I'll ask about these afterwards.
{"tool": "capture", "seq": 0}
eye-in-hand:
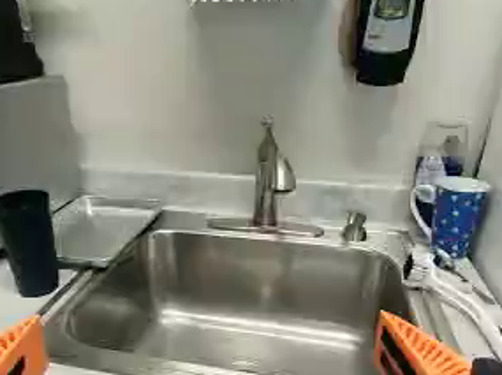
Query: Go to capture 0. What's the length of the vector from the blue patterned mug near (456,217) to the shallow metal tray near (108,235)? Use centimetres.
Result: 69.8 centimetres
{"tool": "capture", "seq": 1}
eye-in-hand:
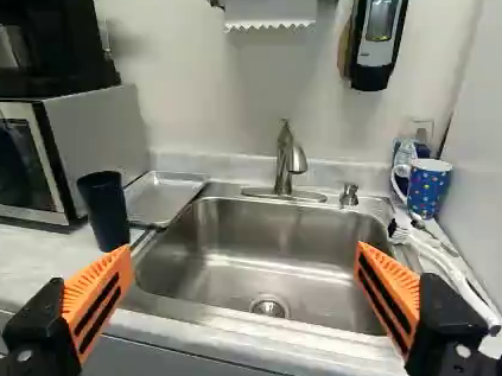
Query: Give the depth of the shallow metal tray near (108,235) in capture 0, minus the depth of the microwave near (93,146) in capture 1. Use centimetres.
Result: 19.4 centimetres
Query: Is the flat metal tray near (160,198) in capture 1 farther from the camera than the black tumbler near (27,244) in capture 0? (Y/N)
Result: Y
